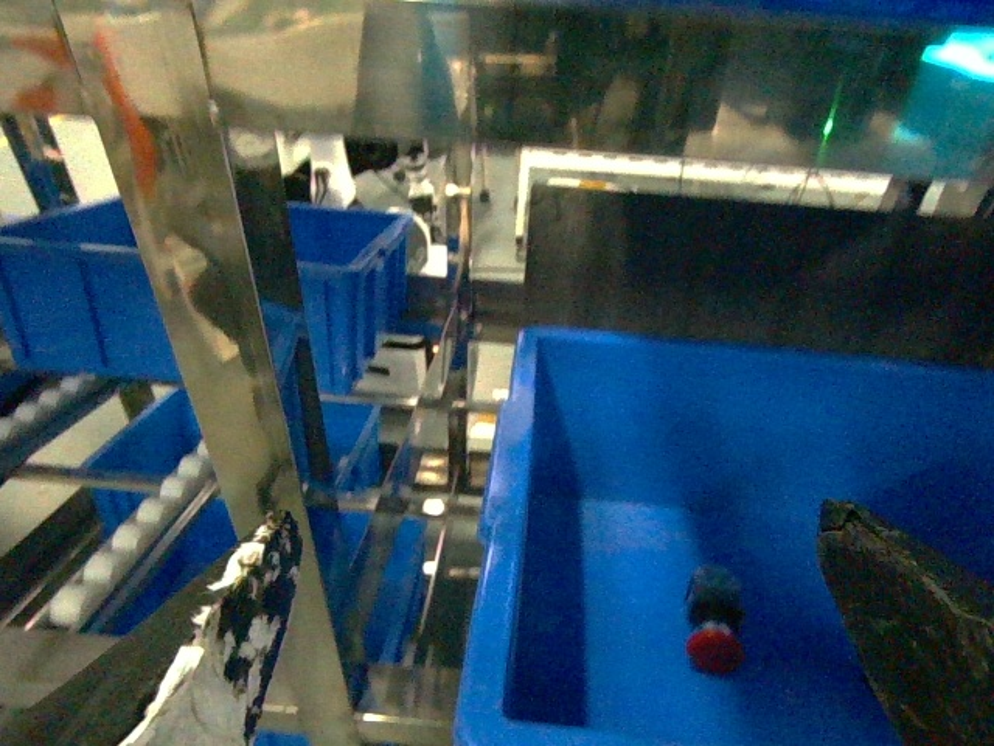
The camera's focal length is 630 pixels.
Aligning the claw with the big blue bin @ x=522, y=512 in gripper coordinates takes 0.002 meters to the left and 0.149 meters down.
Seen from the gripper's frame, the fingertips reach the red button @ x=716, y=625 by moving 0.135 meters to the right, 0.292 meters down and 0.212 meters forward.
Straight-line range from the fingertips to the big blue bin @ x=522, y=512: 0.226 meters.
